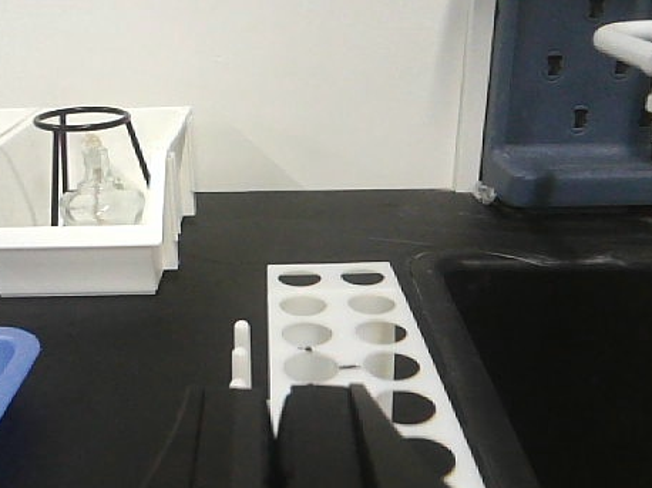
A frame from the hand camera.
| greater camera distance (pixel 543,424, pixel 116,325) | pixel 543,424 |
| measured depth of pixel 43,282 | 21.6 inches |
| pixel 53,454 observed depth | 15.0 inches |
| more distant of pixel 631,93 / pixel 405,454 | pixel 631,93 |
| lens-to-pixel 454,443 distance | 9.8 inches |
